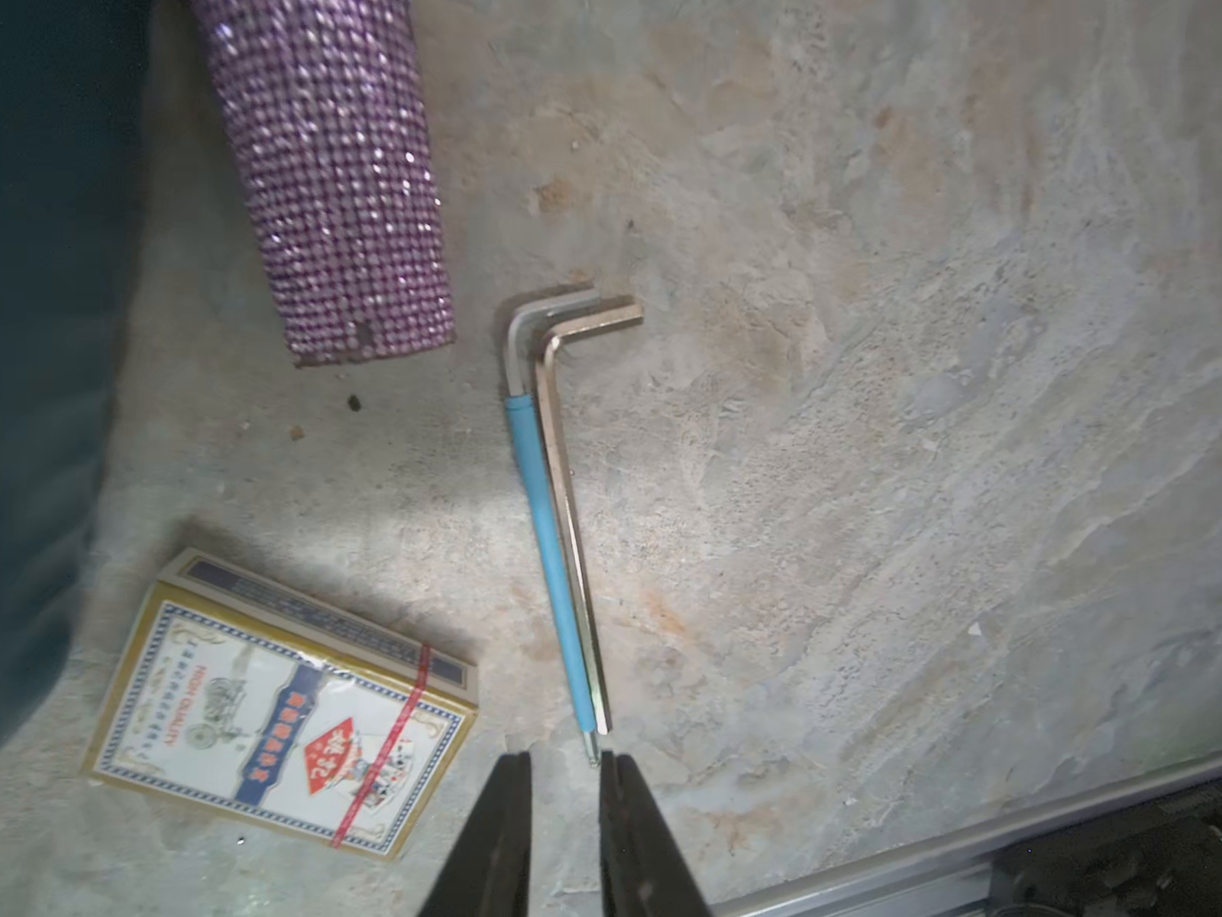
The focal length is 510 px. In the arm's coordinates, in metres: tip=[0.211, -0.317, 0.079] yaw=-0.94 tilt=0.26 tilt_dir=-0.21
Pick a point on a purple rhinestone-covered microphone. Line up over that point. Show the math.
Purple rhinestone-covered microphone: pixel (311, 65)
Where the gripper would land: (533, 581)
Offset right in the picture ≈ -0.038 m
Offset up in the picture ≈ 0.112 m
Picture right, in the arm's axes = (cos(yaw), sin(yaw)) = (cos(-0.94), sin(-0.94)) = (0.590, -0.808)
Picture up, in the arm's axes = (-sin(yaw), cos(yaw)) = (0.808, 0.590)
Move = offset right × picture right + offset up × picture up = -0.038 × (0.590, -0.808) + 0.112 × (0.808, 0.590) = (0.068, 0.097) m
Goal = tip + move = (0.211, -0.317) + (0.068, 0.097) = (0.279, -0.220) m
Length of the move = √(0.068² + 0.097²) = 0.118 m
Lined up to begin with (within 0.02 m)? 0.118 ≥ 0.02, so no
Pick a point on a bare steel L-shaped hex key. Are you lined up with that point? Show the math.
Bare steel L-shaped hex key: pixel (617, 316)
Where the gripper would land: (533, 581)
Offset right in the picture ≈ 0.024 m
Offset up in the picture ≈ 0.073 m
Picture right, in the arm's axes = (cos(yaw), sin(yaw)) = (cos(-0.94), sin(-0.94)) = (0.590, -0.808)
Picture up, in the arm's axes = (-sin(yaw), cos(yaw)) = (0.808, 0.590)
Move = offset right × picture right + offset up × picture up = 0.024 × (0.590, -0.808) + 0.073 × (0.808, 0.590) = (0.073, 0.024) m
Goal = tip + move = (0.211, -0.317) + (0.073, 0.024) = (0.284, -0.293) m
Length of the move = √(0.073² + 0.024²) = 0.077 m
Lined up (within 0.02 m)? 0.077 ≥ 0.02, so no
